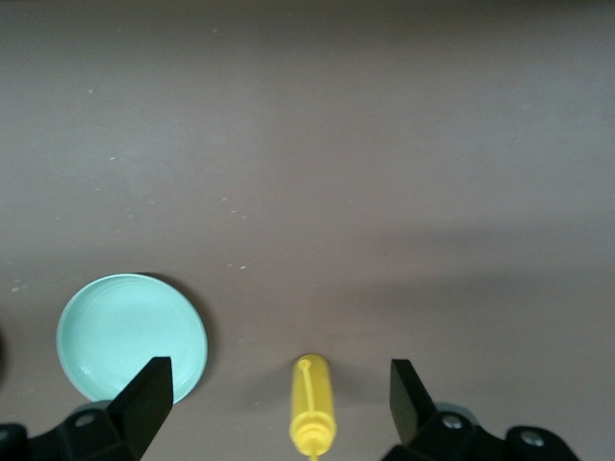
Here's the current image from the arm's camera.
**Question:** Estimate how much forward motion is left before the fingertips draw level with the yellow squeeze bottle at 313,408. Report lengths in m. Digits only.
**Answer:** 0.211

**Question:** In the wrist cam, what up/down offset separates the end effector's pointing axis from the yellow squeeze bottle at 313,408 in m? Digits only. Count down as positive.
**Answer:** 0.153

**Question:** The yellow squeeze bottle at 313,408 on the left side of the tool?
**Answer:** No.

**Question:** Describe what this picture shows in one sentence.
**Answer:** Two black gripper fingers reach in from the bottom edge over a plain grey surface holding a light turquoise round plate and a yellow squeeze bottle.

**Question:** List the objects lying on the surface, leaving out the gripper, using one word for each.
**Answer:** Plate, bottle

